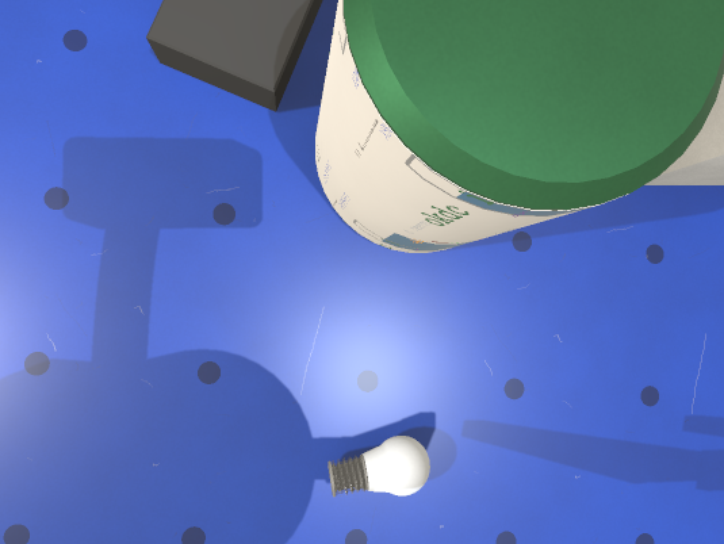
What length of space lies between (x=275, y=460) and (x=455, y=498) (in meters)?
0.066

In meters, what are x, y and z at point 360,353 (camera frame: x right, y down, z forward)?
(0.000, 0.029, 0.197)

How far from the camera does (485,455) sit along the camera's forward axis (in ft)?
0.661

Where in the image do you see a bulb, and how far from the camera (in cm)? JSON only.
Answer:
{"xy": [383, 468], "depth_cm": 18.0}

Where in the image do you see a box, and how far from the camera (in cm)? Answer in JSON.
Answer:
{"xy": [244, 10], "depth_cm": 17.5}

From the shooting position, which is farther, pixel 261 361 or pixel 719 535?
pixel 719 535

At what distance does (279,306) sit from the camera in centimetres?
19.4

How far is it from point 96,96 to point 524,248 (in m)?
0.163

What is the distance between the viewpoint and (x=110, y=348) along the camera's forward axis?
0.610 feet

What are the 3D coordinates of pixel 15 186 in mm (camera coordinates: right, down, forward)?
(-116, -29, 184)

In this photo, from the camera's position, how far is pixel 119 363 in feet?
0.610

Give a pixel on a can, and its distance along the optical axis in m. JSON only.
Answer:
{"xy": [512, 77], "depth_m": 0.092}

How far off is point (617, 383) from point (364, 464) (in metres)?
0.103

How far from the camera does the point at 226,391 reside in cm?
19.0

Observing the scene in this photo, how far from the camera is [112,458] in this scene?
7.26 inches

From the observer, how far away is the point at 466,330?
20.2 cm

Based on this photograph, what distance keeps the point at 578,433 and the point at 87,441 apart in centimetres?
17.4

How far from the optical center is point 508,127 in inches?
3.59
